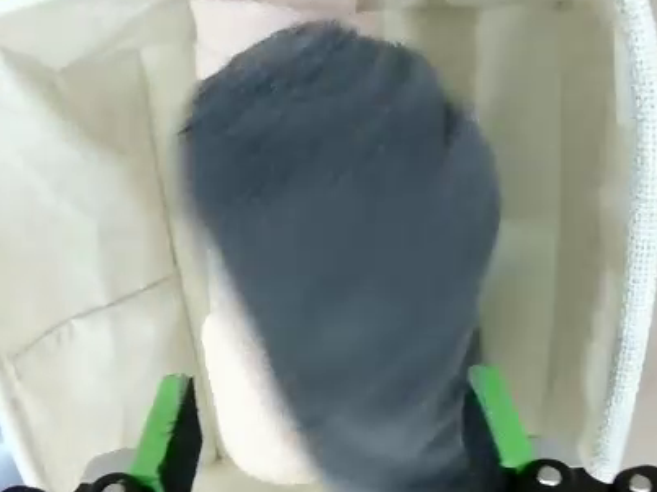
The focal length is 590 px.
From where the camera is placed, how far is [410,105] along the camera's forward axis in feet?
0.430

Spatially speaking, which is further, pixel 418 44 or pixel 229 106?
pixel 418 44

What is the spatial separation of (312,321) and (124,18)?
13.8 centimetres

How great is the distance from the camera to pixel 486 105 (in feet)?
0.782

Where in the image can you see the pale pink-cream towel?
(256, 26)

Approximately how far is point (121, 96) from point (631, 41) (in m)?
0.216

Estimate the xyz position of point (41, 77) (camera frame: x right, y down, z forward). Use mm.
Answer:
(-113, -66, 207)

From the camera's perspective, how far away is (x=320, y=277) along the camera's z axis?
0.425ft

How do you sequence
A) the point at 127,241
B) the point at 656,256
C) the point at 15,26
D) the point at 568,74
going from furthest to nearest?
the point at 127,241, the point at 568,74, the point at 15,26, the point at 656,256

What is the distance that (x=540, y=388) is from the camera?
0.273m

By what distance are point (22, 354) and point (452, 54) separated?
0.710ft

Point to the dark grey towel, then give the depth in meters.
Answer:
(346, 336), 0.133 meters

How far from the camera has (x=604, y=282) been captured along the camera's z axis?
5.17 inches

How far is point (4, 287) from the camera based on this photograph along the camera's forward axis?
20.6 centimetres

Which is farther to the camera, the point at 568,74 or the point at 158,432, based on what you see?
the point at 568,74

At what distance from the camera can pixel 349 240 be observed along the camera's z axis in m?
0.129

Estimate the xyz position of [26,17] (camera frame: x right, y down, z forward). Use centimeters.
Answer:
(-9.1, -6.9, 15.3)

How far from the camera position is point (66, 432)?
0.242 meters

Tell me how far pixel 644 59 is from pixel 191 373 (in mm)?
285
